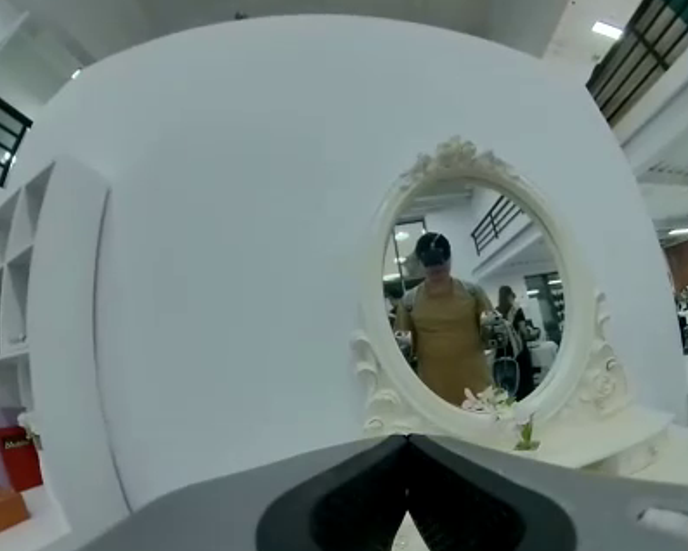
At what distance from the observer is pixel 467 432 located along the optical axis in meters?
0.440

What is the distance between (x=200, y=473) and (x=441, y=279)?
847 millimetres

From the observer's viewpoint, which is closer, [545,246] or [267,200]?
[545,246]

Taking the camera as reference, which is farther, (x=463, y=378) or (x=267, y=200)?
(x=267, y=200)

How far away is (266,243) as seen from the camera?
69.7cm

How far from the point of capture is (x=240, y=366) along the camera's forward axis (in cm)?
63.6

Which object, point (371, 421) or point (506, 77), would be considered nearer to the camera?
point (371, 421)

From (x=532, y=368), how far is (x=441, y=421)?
0.913 feet

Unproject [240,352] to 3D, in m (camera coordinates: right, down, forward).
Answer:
(-0.266, 0.187, 0.644)

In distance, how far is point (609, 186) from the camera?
535mm

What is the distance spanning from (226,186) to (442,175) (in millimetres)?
619

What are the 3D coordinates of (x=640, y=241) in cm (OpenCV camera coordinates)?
(86.7, -13.1, 47.4)

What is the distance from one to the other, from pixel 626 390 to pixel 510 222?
0.552 metres

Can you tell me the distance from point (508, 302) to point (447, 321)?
0.167 m

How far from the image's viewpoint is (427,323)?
0.585 meters

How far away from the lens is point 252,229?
71.7 centimetres

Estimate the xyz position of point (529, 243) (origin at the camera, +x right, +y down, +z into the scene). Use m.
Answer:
(0.467, -0.093, 0.560)

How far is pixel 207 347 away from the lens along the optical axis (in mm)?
669

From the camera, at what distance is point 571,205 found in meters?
0.543

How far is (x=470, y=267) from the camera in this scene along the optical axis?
599 millimetres

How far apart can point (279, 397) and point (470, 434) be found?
1.450ft
